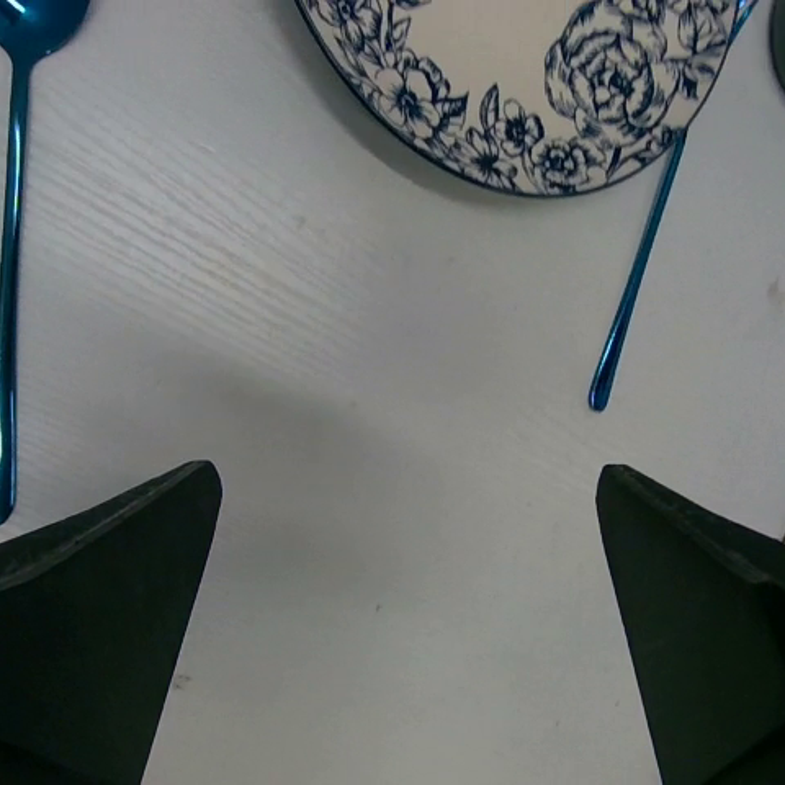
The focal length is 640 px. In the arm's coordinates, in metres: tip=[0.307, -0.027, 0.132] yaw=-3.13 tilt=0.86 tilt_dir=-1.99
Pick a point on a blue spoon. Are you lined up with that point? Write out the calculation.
Blue spoon: pixel (7, 278)
Where the gripper would land, going straight down: (290, 413)
Gap right in the picture ≈ -0.093 m
Gap up in the picture ≈ 0.050 m
Picture right, in the arm's axes = (cos(yaw), sin(yaw)) = (cos(-3.13), sin(-3.13)) = (-1.000, -0.012)
Picture up, in the arm's axes = (-sin(yaw), cos(yaw)) = (0.012, -1.000)
Move = gap right × picture right + gap up × picture up = -0.093 × (-1.000, -0.012) + 0.050 × (0.012, -1.000) = (0.094, -0.049) m
New position = tip + move = (0.307, -0.027) + (0.094, -0.049) = (0.401, -0.076) m
Distance to move = √(0.094² + (-0.049)²) = 0.106 m
Lined up (within 0.02 m)? 0.106 ≥ 0.02, so no
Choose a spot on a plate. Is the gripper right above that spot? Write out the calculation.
Plate: pixel (538, 84)
Where the gripper would land, going straight down: (290, 413)
Gap right in the picture ≈ 0.105 m
Gap up in the picture ≈ 0.137 m
Picture right, in the arm's axes = (cos(yaw), sin(yaw)) = (cos(-3.13), sin(-3.13)) = (-1.000, -0.012)
Picture up, in the arm's axes = (-sin(yaw), cos(yaw)) = (0.012, -1.000)
Move = gap right × picture right + gap up × picture up = 0.105 × (-1.000, -0.012) + 0.137 × (0.012, -1.000) = (-0.103, -0.138) m
New position = tip + move = (0.307, -0.027) + (-0.103, -0.138) = (0.204, -0.165) m
Distance to move = √((-0.103)² + (-0.138)²) = 0.172 m
Lined up (within 0.02 m)? 0.172 ≥ 0.02, so no
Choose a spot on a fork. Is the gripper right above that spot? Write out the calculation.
Fork: pixel (638, 273)
Where the gripper would land, going straight down: (290, 413)
Gap right in the picture ≈ 0.170 m
Gap up in the picture ≈ 0.060 m
Picture right, in the arm's axes = (cos(yaw), sin(yaw)) = (cos(-3.13), sin(-3.13)) = (-1.000, -0.012)
Picture up, in the arm's axes = (-sin(yaw), cos(yaw)) = (0.012, -1.000)
Move = gap right × picture right + gap up × picture up = 0.170 × (-1.000, -0.012) + 0.060 × (0.012, -1.000) = (-0.169, -0.062) m
New position = tip + move = (0.307, -0.027) + (-0.169, -0.062) = (0.138, -0.089) m
Distance to move = √((-0.169)² + (-0.062)²) = 0.180 m
Lined up (within 0.02 m)? 0.180 ≥ 0.02, so no
